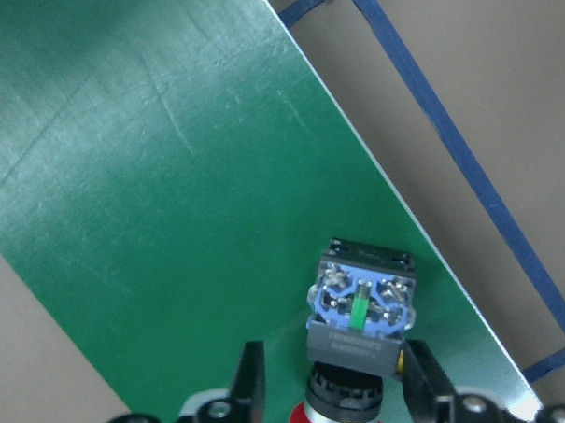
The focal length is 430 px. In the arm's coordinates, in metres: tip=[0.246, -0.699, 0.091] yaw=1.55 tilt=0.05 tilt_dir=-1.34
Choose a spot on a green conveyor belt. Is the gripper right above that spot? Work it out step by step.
Green conveyor belt: pixel (183, 166)
Spot straight below the gripper: (332, 364)
Gap right in the picture ≈ -0.058 m
Gap up in the picture ≈ 0.074 m
Picture right, in the arm's axes = (cos(yaw), sin(yaw)) = (cos(1.55), sin(1.55)) = (0.021, 1.000)
Picture up, in the arm's axes = (-sin(yaw), cos(yaw)) = (-1.000, 0.021)
Move = gap right × picture right + gap up × picture up = -0.058 × (0.021, 1.000) + 0.074 × (-1.000, 0.021) = (-0.075, -0.056) m
Target = tip + move = (0.246, -0.699) + (-0.075, -0.056) = (0.171, -0.755) m
Length of the move = √((-0.075)² + (-0.056)²) = 0.094 m
Lined up (within 0.02 m)? 0.094 ≥ 0.02, so no
